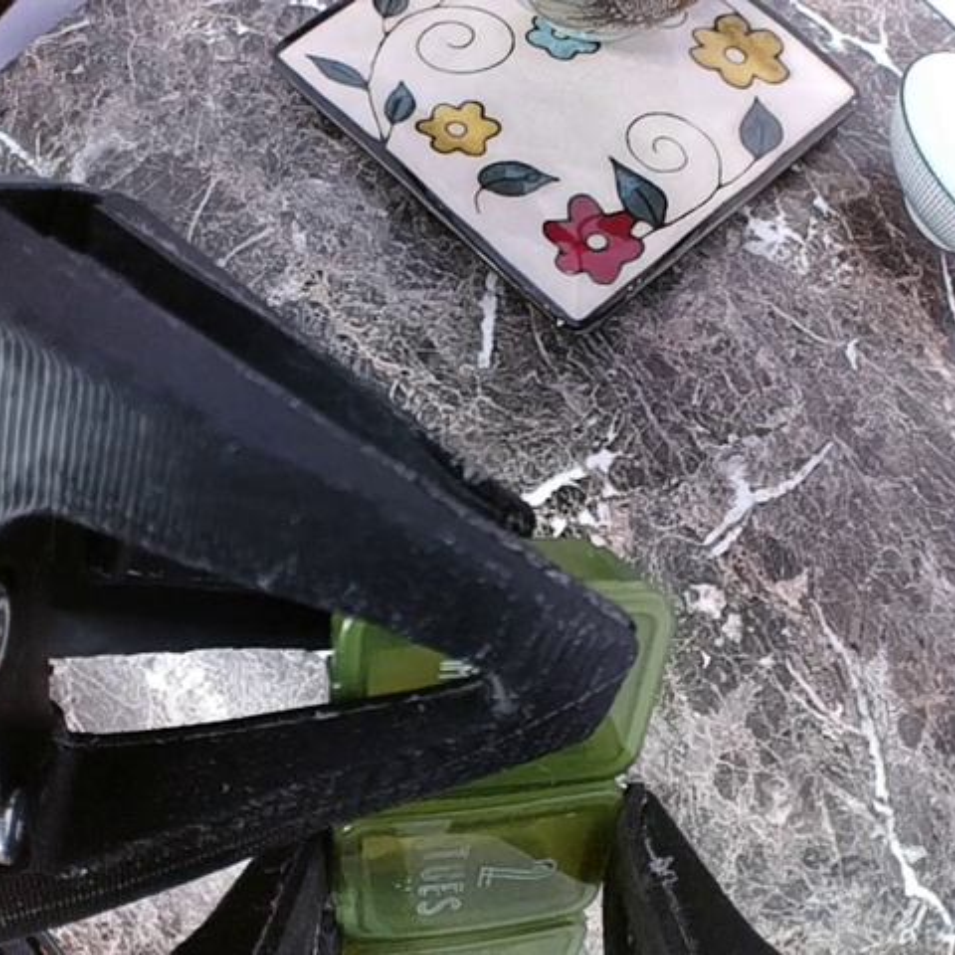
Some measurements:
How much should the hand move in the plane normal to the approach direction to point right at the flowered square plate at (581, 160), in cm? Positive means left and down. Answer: [-4.6, -9.5]
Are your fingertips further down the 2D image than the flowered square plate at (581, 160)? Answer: yes
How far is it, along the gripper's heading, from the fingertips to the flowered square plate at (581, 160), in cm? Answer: 23.5
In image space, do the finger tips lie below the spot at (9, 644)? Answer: yes
